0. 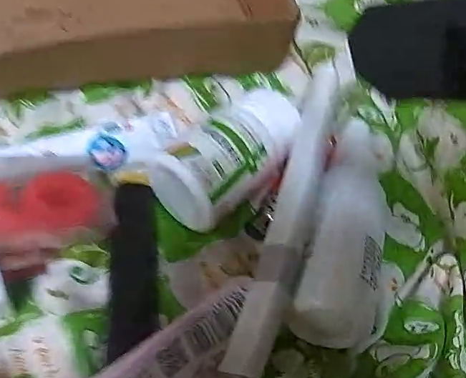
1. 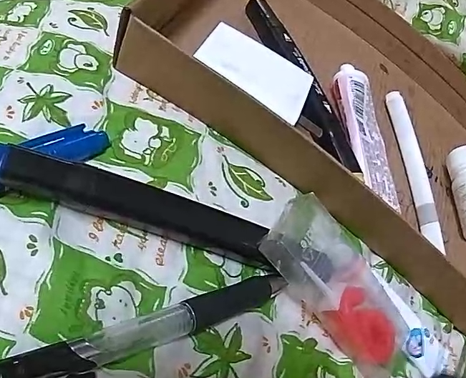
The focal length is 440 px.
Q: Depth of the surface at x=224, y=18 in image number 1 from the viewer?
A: 0.274 m.
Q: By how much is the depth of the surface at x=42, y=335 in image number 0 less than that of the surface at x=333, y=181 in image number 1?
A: 0.072 m.
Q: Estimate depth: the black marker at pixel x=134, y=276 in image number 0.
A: 0.142 m.
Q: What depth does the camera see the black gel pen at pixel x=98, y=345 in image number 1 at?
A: 0.127 m.
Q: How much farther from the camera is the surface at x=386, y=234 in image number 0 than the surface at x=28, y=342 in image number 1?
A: 0.054 m.
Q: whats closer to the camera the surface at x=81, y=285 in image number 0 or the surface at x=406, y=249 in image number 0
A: The surface at x=81, y=285 in image number 0.
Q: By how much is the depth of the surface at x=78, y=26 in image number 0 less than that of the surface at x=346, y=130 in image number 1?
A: 0.048 m.
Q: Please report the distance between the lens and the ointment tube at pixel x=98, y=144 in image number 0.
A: 0.172 m.
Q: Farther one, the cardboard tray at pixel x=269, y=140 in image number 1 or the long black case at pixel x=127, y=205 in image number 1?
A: The cardboard tray.
